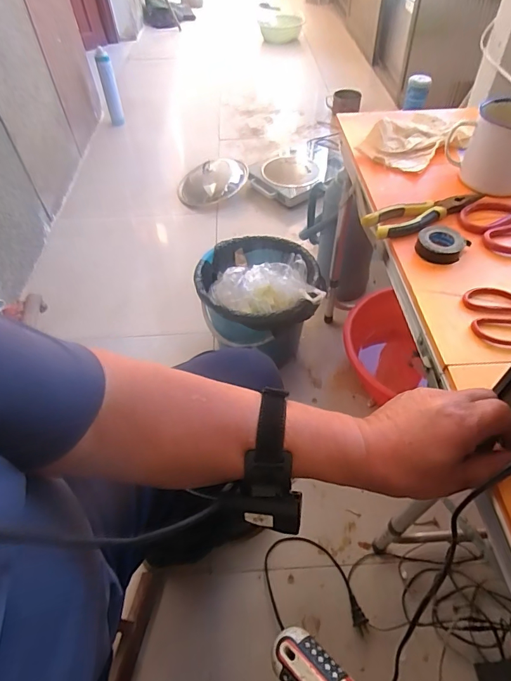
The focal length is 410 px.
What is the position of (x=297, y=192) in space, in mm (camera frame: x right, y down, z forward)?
(154, -547, 1525)

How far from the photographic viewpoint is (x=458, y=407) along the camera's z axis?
1.025 ft

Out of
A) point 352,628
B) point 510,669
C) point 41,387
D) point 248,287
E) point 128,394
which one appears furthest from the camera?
point 248,287

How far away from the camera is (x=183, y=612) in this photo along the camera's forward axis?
72.8cm

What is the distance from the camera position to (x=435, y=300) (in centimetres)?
46.0

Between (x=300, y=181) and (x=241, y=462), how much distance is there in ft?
4.796

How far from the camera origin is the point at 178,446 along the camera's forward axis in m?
0.297

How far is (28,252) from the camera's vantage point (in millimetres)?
1346

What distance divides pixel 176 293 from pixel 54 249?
0.473 m

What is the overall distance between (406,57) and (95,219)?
1789 millimetres

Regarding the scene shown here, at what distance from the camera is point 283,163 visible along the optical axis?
162.0cm

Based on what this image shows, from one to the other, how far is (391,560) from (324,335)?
585 mm

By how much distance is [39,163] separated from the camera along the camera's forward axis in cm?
146.6

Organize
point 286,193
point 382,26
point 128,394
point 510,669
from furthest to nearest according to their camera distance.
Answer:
point 382,26, point 286,193, point 510,669, point 128,394

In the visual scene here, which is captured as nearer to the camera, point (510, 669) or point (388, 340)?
point (510, 669)

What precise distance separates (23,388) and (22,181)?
1.383 metres

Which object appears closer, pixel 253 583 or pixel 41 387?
pixel 41 387

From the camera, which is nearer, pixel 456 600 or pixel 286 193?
pixel 456 600

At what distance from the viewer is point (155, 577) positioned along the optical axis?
741mm

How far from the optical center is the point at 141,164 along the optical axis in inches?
66.81

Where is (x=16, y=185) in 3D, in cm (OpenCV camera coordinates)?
(-75.3, -48.8, 129.8)

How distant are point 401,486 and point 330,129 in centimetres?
187.4

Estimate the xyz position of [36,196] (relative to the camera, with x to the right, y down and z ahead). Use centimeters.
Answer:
(-74.0, -48.5, 139.3)
